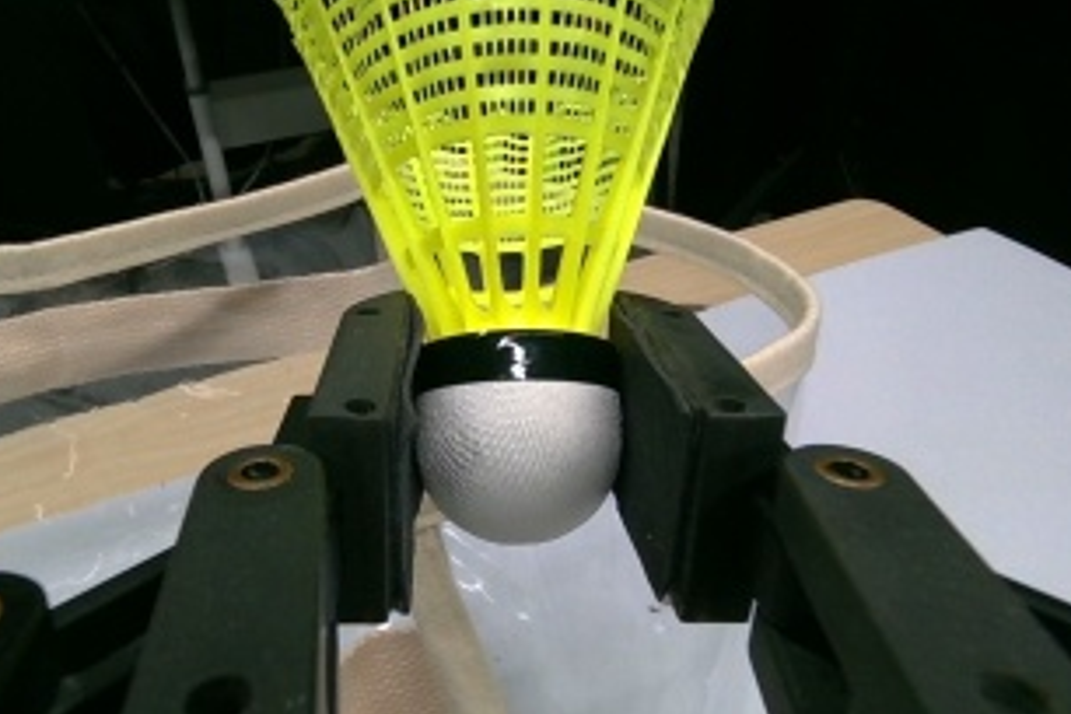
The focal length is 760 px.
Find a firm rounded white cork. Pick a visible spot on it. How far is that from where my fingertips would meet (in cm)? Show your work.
Where the fingertips would meet: pixel (530, 407), depth ≈ 11.4 cm
Firm rounded white cork: pixel (516, 460), depth ≈ 8.8 cm
Forward = object depth − fingertip depth = 8.8 − 11.4 = -2.6 cm
Right of the fingertips ≈ -0.4 cm
Down from the fingertips ≈ 0.4 cm
Straight-line distance = √(forward² + right² + down²) = √((-2.6)² + (-0.4)² + 0.4²) = 2.7 cm
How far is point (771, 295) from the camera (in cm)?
17.7
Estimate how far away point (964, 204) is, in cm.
118.2
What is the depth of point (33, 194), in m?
1.577
